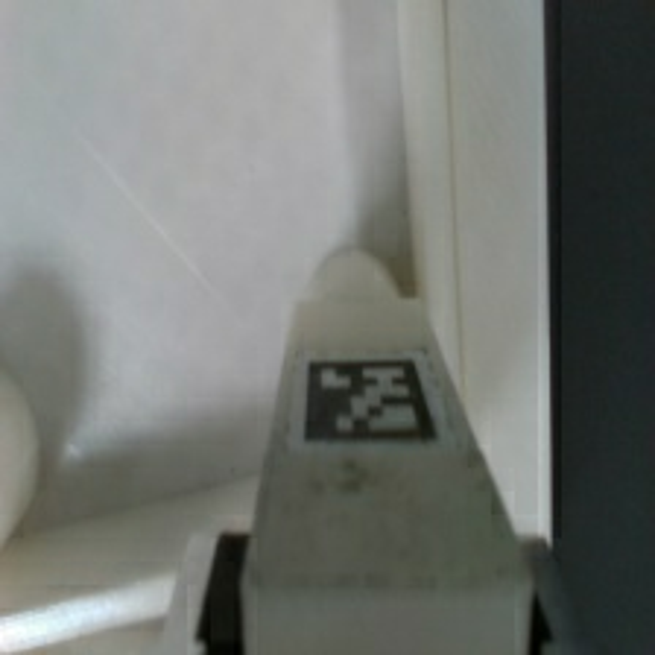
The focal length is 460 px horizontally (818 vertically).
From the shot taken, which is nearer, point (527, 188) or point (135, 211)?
point (527, 188)

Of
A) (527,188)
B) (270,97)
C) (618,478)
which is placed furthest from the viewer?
(618,478)

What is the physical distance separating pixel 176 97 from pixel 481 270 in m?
0.084

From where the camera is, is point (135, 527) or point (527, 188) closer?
point (527, 188)

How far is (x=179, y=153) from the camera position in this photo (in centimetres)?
12.8

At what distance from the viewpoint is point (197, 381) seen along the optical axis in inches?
5.43

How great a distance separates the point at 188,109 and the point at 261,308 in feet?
0.121

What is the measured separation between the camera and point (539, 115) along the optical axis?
0.103 meters

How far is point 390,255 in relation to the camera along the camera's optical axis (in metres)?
0.134

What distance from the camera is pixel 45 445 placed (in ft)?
0.456

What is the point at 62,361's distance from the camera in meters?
0.136

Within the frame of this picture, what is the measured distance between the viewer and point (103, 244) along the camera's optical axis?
0.132 metres

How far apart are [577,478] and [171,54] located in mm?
142

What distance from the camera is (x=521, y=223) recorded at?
0.108 metres

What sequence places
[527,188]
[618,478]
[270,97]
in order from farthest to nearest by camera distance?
[618,478] → [270,97] → [527,188]

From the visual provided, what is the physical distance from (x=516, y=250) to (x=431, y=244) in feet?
0.065

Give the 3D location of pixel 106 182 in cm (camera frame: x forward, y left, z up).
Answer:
(12.9, 6.3, 2.2)

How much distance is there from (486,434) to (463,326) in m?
0.018

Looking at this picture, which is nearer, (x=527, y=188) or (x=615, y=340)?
(x=527, y=188)

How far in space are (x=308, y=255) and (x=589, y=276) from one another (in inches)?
3.29

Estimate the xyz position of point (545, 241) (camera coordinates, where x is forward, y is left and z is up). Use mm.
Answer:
(109, -50, 11)

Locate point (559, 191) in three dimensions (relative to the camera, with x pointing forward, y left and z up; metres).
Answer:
(0.134, -0.066, 0.021)

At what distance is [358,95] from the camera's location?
0.127 m
